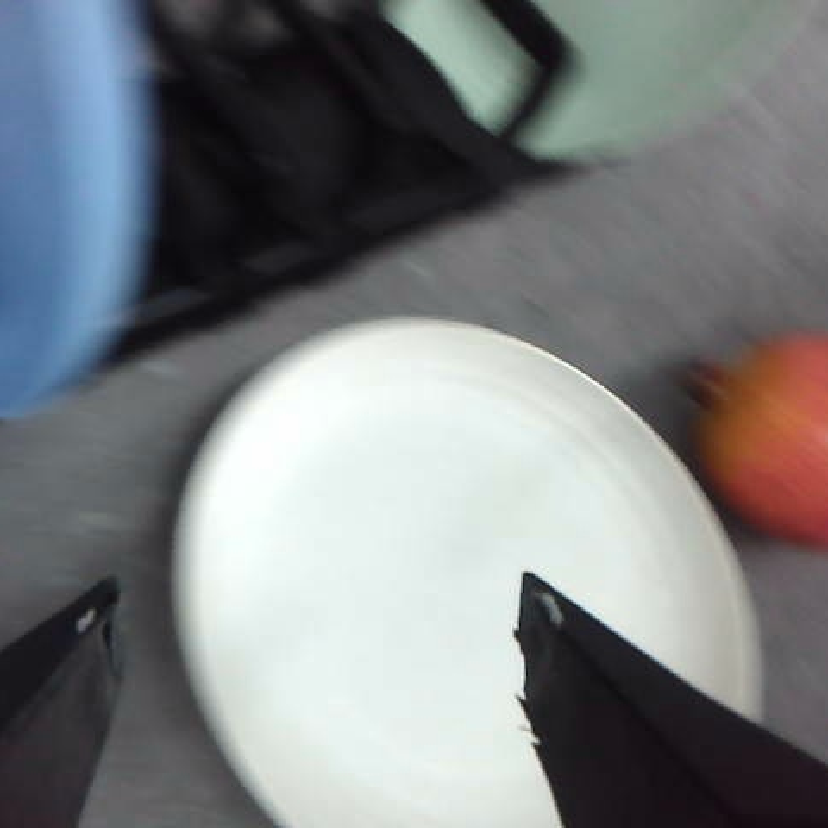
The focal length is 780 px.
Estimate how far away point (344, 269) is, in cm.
35.0
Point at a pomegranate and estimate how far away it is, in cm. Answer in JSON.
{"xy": [777, 409], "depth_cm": 28.6}
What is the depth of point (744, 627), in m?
0.316
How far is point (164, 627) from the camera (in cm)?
27.3
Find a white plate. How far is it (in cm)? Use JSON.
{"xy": [406, 464], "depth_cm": 31.3}
